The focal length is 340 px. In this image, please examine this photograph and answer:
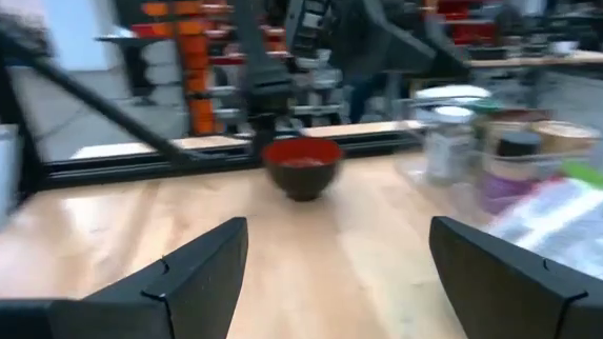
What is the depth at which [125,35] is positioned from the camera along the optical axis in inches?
133.73

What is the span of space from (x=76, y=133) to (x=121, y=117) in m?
3.21

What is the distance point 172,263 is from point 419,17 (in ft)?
1.04

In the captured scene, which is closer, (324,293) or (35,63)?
(324,293)

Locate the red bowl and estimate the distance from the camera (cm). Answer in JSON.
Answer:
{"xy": [303, 168], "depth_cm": 43.4}

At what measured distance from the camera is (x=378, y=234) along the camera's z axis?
1.344ft

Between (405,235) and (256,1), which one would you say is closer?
(405,235)

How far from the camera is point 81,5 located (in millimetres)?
4196

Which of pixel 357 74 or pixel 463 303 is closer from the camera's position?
pixel 463 303

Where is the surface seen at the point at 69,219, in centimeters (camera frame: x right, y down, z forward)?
(-31.2, 6.8, 45.7)

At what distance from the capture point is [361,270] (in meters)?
0.35

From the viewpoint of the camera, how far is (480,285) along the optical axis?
80 millimetres

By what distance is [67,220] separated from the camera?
454 mm

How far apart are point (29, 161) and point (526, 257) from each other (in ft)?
2.08

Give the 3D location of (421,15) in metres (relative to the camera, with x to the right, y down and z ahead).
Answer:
(0.112, -0.144, 0.315)

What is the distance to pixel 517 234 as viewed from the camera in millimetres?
268

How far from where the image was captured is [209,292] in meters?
0.08

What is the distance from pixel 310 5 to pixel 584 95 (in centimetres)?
475.4
